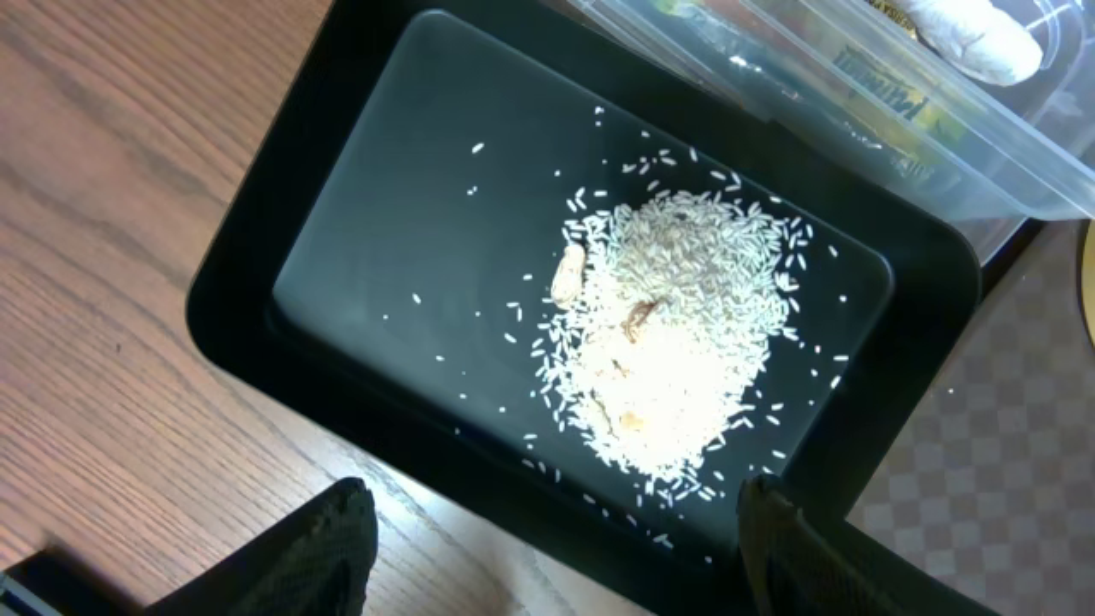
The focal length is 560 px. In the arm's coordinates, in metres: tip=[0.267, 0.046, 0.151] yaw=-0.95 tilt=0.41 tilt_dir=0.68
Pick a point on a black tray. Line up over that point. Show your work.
Black tray: at (332, 348)
Going straight down, the gripper lands at: (557, 368)
Gap right in the picture ≈ -0.106 m
Gap up in the picture ≈ 0.007 m
Picture right, in the arm's axes = (cos(yaw), sin(yaw)) = (cos(-0.95), sin(-0.95)) = (0.582, -0.813)
Picture up, in the arm's axes = (-sin(yaw), cos(yaw)) = (0.813, 0.582)
Move = gap right · picture right + gap up · picture up = -0.106 · (0.582, -0.813) + 0.007 · (0.813, 0.582) = (-0.056, 0.090) m
Target = tip + move = (0.267, 0.046) + (-0.056, 0.090) = (0.211, 0.136) m
Length of the move = √((-0.056)² + 0.090²) = 0.106 m
Lined up to begin with (within 0.02 m)? 0.106 ≥ 0.02, so no
